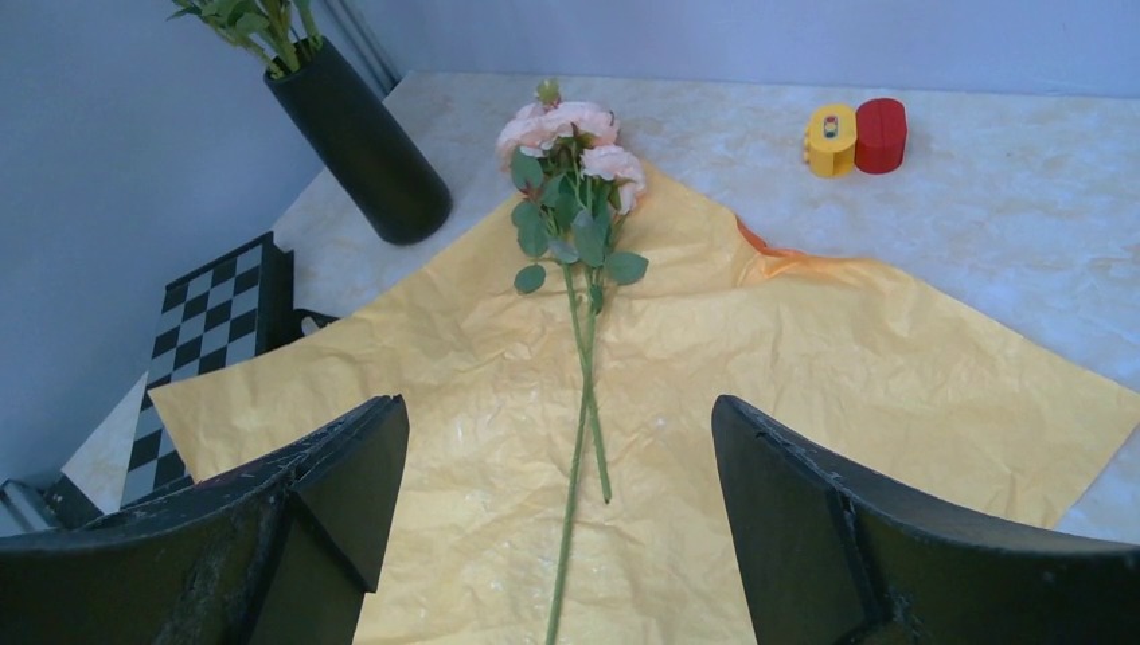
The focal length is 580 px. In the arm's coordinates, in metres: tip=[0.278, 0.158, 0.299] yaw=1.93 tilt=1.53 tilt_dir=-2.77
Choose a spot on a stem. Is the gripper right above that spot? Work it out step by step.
Stem: at (580, 440)
Going straight down, the gripper lands at: (702, 621)
Offset right in the picture ≈ -0.075 m
Offset up in the picture ≈ 0.132 m
Picture right, in the arm's axes = (cos(yaw), sin(yaw)) = (cos(1.93), sin(1.93)) = (-0.352, 0.936)
Picture up, in the arm's axes = (-sin(yaw), cos(yaw)) = (-0.936, -0.352)
Move = offset right × picture right + offset up × picture up = -0.075 × (-0.352, 0.936) + 0.132 × (-0.936, -0.352) = (-0.097, -0.117) m
Target = tip + move = (0.278, 0.158) + (-0.097, -0.117) = (0.181, 0.041) m
Distance to move = √((-0.097)² + (-0.117)²) = 0.152 m
Lined up (within 0.02 m)? 0.152 ≥ 0.02, so no
